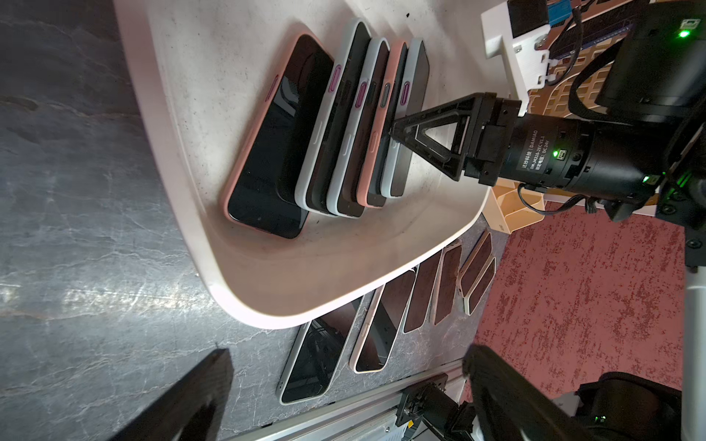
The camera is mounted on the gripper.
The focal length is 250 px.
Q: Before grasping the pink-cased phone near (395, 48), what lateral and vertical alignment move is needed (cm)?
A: Correction is 4.3 cm to the right and 11.7 cm up.
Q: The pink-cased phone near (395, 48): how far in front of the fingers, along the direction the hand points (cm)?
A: Approximately 21.7 cm.
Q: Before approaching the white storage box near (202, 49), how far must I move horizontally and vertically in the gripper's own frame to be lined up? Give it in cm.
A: Aligning the claw with the white storage box near (202, 49) in the tool frame takes 9.5 cm to the left and 10.7 cm up.
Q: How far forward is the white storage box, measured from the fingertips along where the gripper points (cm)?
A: Still 12.4 cm.
